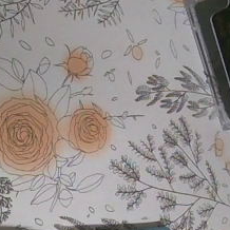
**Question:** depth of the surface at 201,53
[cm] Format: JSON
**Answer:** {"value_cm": 31.4}

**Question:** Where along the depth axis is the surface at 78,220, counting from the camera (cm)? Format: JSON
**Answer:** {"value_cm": 22.8}

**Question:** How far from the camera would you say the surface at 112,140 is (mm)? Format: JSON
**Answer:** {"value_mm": 251}

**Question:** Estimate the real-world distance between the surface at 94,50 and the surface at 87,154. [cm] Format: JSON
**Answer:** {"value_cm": 6.3}

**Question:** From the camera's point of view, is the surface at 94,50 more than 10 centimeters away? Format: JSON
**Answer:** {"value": true}

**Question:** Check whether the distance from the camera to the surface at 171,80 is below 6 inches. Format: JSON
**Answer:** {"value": false}

